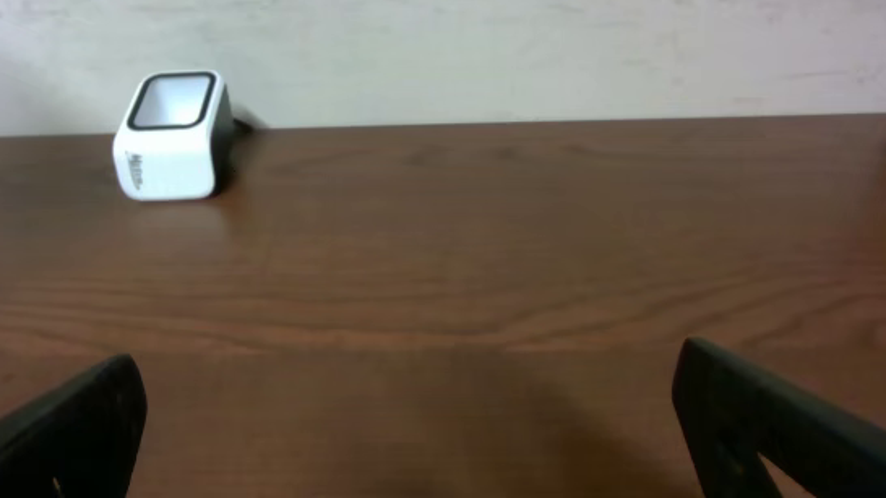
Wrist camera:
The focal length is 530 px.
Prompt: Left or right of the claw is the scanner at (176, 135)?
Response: The answer is left.

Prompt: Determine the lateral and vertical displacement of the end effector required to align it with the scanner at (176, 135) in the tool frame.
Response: Shift 19.4 centimetres left and 6.4 centimetres down.

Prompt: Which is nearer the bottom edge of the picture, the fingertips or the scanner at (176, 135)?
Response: The fingertips are closer to the bottom edge than the scanner at (176, 135).

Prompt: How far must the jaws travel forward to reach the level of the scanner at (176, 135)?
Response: About 36.5 centimetres.

